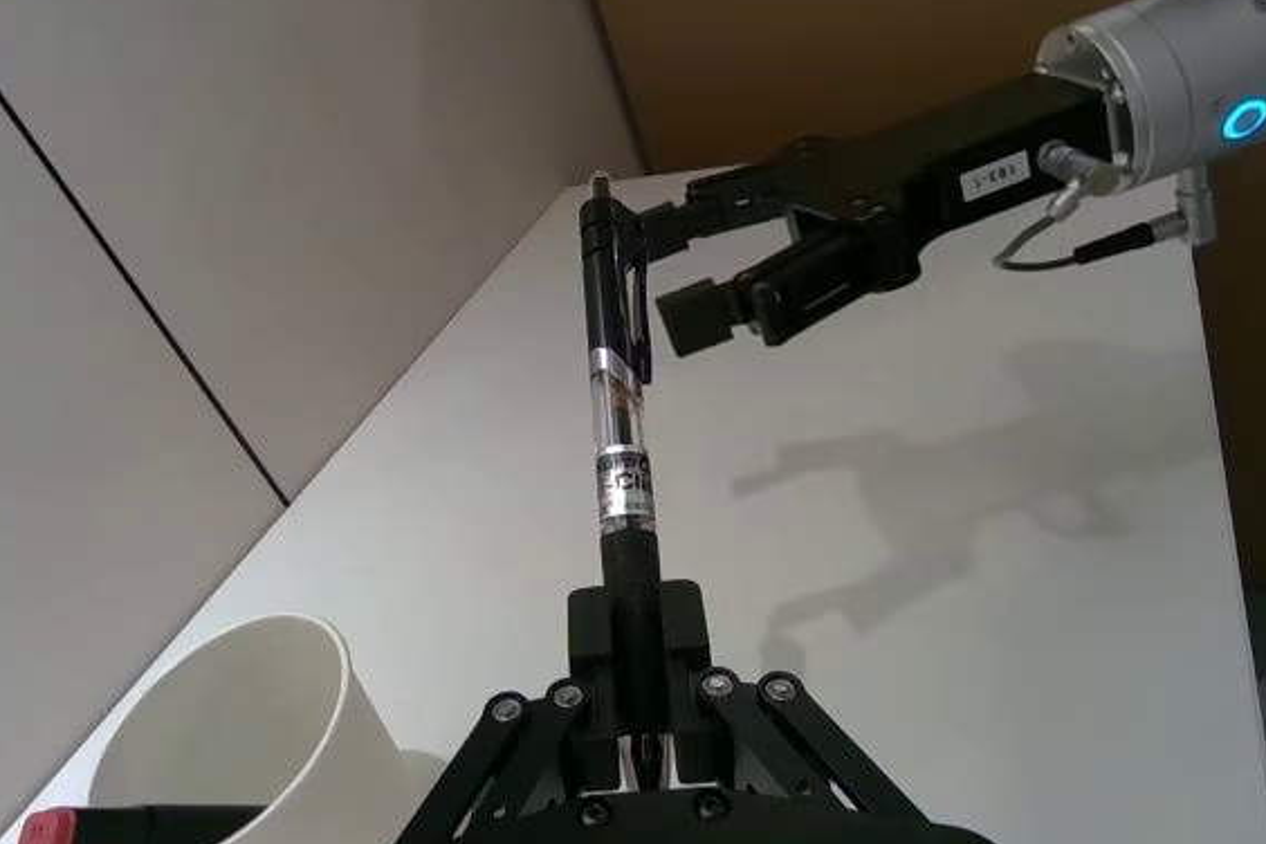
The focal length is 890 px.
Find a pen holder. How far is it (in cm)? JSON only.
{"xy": [263, 719], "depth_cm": 32.0}
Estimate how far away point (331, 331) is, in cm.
61.4
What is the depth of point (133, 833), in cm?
23.7
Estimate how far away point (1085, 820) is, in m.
0.299
